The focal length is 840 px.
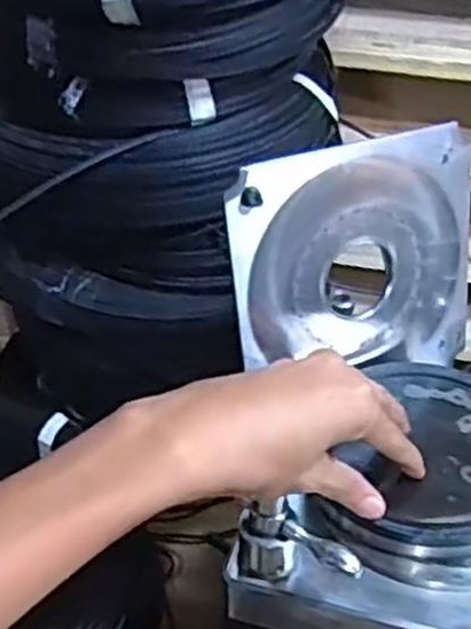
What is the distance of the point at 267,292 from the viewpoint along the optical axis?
0.523 m

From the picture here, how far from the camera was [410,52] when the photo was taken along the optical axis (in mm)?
880

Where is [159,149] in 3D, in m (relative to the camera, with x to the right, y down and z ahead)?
(-0.058, -0.126, 0.675)

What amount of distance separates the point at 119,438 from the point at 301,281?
0.668 ft

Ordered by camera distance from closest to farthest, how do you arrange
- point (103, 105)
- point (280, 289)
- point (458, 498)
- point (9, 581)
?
point (9, 581) < point (458, 498) < point (280, 289) < point (103, 105)

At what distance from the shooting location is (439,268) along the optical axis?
571mm

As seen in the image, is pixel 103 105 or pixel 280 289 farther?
pixel 103 105

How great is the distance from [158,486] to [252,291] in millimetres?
185

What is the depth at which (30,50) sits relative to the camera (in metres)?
0.639

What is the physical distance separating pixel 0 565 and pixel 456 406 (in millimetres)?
315

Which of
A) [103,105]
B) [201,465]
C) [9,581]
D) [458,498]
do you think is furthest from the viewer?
[103,105]

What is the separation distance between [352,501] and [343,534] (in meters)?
0.052

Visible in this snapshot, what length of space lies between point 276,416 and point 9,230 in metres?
0.399

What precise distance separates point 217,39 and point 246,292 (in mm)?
228

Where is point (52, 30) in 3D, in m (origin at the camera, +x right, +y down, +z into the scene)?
(-0.129, -0.198, 0.628)

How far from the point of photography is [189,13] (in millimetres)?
629

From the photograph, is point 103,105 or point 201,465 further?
point 103,105

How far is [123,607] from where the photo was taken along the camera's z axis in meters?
0.524

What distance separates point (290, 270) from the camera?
524 millimetres

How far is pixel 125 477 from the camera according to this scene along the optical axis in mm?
354

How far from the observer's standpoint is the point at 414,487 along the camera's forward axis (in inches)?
18.99

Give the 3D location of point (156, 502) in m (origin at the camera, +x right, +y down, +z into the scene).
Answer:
(-0.035, 0.083, 0.362)
